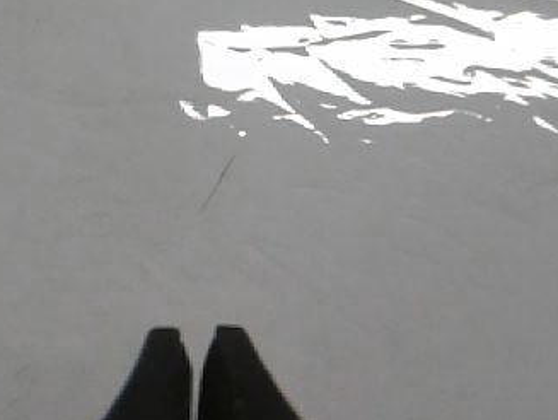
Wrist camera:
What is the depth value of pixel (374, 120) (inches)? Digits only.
8.9
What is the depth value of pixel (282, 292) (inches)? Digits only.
8.2
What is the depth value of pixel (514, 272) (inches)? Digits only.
8.6
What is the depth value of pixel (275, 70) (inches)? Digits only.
9.0
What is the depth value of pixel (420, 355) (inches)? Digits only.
8.2
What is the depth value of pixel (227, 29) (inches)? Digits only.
9.1
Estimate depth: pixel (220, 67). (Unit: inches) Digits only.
8.9
